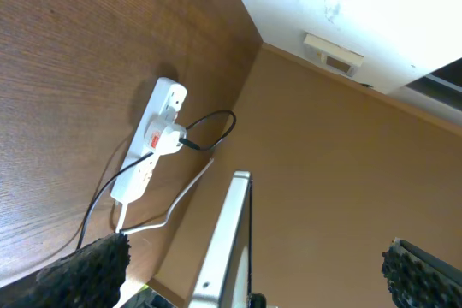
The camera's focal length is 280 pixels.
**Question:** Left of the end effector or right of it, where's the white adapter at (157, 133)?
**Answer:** left

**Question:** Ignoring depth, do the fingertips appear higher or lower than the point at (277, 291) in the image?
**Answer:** higher

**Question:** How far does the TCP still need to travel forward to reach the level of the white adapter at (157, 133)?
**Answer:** 11.6 inches

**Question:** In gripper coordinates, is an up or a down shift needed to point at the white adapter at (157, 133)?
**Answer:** down

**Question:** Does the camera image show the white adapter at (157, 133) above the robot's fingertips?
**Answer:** yes

